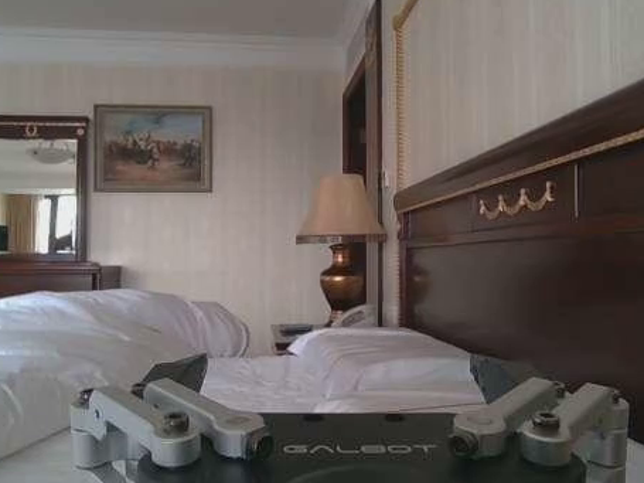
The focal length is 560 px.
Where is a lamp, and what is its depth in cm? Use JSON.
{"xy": [340, 220], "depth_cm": 253.2}
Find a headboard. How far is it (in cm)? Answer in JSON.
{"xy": [598, 248], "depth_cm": 95.6}
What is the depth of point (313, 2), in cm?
338.8
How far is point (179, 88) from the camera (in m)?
3.868
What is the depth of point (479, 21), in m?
1.568
